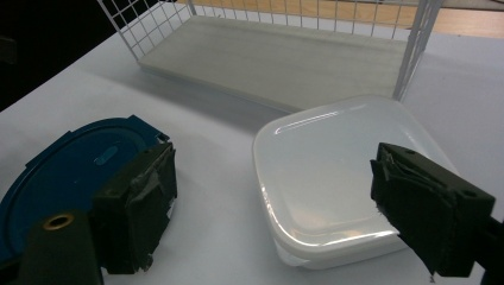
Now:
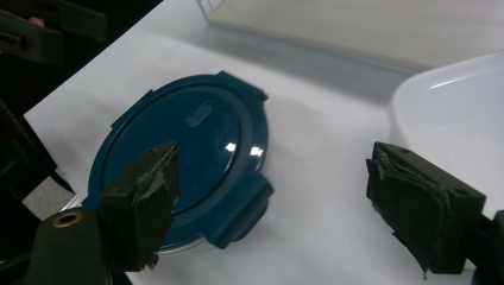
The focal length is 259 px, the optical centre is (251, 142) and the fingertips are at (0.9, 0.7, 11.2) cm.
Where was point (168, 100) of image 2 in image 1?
[81, 141]
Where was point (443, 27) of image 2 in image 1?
[316, 79]
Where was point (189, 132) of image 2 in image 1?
[96, 169]
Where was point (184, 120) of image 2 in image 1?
[93, 159]
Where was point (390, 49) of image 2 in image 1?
[278, 95]
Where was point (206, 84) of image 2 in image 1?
[117, 127]
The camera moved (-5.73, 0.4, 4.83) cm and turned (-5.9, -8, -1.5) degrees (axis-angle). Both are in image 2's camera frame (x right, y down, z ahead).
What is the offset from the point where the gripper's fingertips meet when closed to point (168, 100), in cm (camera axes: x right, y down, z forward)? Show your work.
Same point in image 1: (81, 141)
Lens distortion: small
With the camera's turn undone = (81, 141) rotated by (5.9, 8, 1.5) degrees = (128, 112)
Parallax in x = 128 - 168 = -40 px
Pixels from centre = 128 - 251 = -123 px
Depth = (focal length * move right - pixels from centre * move ahead) / parallax = (259 * (-5.73) - (-123) * 4.83) / (-40) = (-1484.07 - (-594.09)) / (-40) = -889.98 / (-40) = 22.2 cm
Right of the camera = (x - centre x) * depth / focal length = (168 - 251) * 22.2 / 259 = -7.1 cm
Down from the camera = (y - centre y) * depth / focal length = (100 - 142) * 22.2 / 259 = -3.6 cm
Offset = (right, down, depth) - fingertips = (-7.1, -3.6, 22.2) - (0.9, 0.7, 11.2) = (-8.0, -4.3, 11.0) cm
If I closed now, would that point be between the fingertips? no
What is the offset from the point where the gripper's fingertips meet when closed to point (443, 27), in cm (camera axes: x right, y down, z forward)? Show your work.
Same point in image 1: (316, 79)
Lens distortion: small
With the camera's turn undone = (316, 79) rotated by (5.9, 8, 1.5) degrees = (361, 48)
Parallax in x = 361 - 443 = -82 px
Pixels from centre = 361 - 251 = 110 px
Depth = (focal length * move right - pixels from centre * move ahead) / parallax = (259 * (-5.73) - 110 * 4.83) / (-82) = (-1484.07 - 531.3) / (-82) = -2015.37 / (-82) = 24.6 cm
Right of the camera ~ 18.5 cm
Down from the camera ~ -10.9 cm
Offset = (right, down, depth) - fingertips = (18.5, -10.9, 24.6) - (0.9, 0.7, 11.2) = (17.6, -11.6, 13.4) cm
If I closed now, would that point be between the fingertips? no
